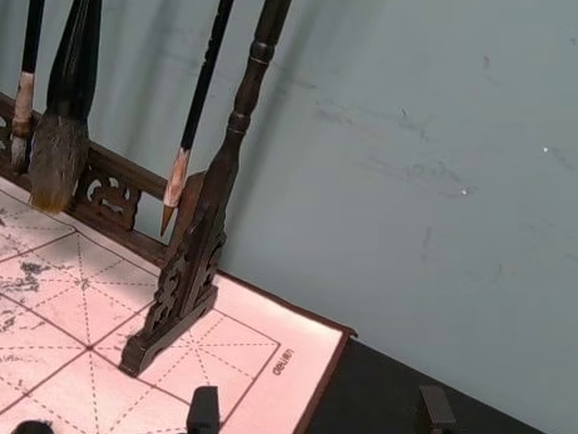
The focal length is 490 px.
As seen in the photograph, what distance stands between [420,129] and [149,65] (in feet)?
0.756

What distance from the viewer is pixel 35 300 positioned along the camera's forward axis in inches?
13.13

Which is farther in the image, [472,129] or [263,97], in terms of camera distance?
[263,97]

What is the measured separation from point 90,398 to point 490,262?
29.9 cm

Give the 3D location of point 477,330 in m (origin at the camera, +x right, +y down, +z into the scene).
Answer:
(0.155, 0.094, 0.396)

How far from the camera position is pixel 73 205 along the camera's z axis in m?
0.346

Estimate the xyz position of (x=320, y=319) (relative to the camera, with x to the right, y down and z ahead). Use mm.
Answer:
(27, 88, 418)

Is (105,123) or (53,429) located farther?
(105,123)

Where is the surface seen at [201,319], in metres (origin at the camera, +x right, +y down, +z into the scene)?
(-0.067, 0.079, 0.375)

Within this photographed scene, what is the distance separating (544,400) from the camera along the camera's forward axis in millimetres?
396

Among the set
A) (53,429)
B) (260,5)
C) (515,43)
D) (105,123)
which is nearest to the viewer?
(53,429)

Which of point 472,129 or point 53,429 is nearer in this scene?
point 53,429

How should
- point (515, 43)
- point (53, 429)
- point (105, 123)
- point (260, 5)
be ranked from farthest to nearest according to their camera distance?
1. point (105, 123)
2. point (260, 5)
3. point (515, 43)
4. point (53, 429)

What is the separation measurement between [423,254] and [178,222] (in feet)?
0.648

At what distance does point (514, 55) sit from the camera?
0.344 metres

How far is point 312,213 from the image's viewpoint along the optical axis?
413 millimetres

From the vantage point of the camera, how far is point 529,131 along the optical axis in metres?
0.352

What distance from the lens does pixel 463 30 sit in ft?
1.149

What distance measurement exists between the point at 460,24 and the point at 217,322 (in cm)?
28.0

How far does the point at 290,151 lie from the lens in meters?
0.407

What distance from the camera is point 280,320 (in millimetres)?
404

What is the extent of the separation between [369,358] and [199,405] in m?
0.266

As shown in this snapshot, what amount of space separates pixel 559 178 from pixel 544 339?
0.130 meters
